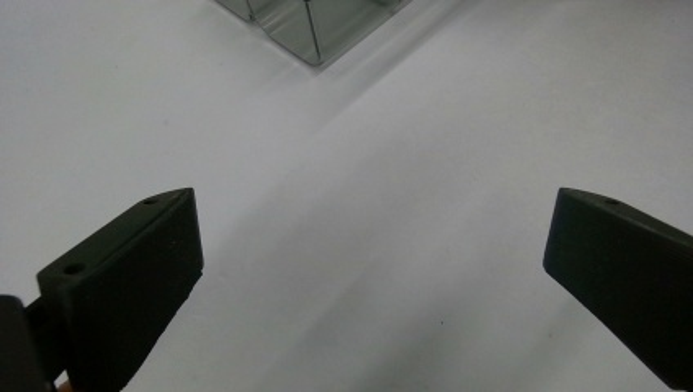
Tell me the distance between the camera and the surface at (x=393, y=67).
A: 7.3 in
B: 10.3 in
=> A
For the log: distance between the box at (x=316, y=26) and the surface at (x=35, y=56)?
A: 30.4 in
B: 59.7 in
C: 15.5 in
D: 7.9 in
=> D
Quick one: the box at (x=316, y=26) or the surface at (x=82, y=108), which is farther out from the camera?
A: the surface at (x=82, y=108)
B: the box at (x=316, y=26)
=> A
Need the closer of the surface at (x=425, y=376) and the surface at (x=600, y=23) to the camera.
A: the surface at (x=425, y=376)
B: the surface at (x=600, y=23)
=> A
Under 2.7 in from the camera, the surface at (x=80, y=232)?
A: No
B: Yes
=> A
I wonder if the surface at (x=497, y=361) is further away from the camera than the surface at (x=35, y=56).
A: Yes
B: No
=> B
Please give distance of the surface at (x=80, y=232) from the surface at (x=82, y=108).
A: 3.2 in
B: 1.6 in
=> A
